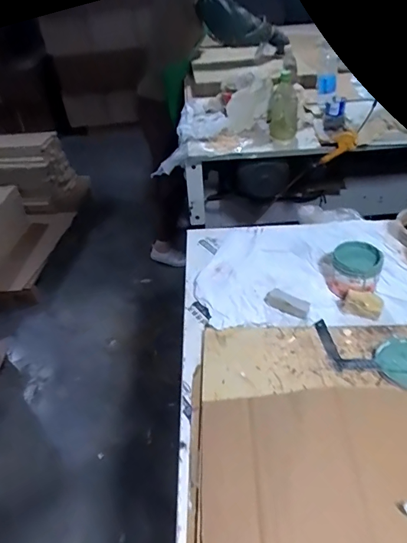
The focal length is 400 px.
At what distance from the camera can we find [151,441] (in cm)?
141.7

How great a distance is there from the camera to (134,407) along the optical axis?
59.14 inches

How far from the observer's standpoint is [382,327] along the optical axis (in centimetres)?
62.8

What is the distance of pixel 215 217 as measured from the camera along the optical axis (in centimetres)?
177.9

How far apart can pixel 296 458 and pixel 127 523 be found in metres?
1.00

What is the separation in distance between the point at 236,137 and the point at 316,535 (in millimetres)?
1086

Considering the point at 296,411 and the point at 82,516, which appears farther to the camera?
the point at 82,516

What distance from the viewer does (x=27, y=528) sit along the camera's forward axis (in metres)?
1.25

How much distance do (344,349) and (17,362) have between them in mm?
1565

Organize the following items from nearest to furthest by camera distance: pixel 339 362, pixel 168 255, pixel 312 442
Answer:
pixel 312 442 < pixel 339 362 < pixel 168 255

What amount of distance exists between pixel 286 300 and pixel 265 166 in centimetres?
75.2

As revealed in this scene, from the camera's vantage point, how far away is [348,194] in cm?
168.9

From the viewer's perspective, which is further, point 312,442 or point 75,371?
point 75,371

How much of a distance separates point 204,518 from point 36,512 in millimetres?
1118

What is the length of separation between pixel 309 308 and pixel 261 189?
2.748ft

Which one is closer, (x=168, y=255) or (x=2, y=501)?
(x=2, y=501)

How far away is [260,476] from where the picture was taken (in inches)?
18.21

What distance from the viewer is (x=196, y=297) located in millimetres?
725

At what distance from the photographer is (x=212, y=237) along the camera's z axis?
2.847ft

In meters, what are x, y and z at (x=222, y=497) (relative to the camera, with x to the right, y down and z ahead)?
(0.022, 0.256, 0.453)

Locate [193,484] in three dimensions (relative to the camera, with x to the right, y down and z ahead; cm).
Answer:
(-1.2, 25.3, 47.6)

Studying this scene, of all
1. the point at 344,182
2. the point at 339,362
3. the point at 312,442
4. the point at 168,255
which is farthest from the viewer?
the point at 168,255

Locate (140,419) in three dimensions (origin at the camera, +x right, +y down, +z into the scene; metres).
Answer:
(-0.233, 0.544, 1.469)
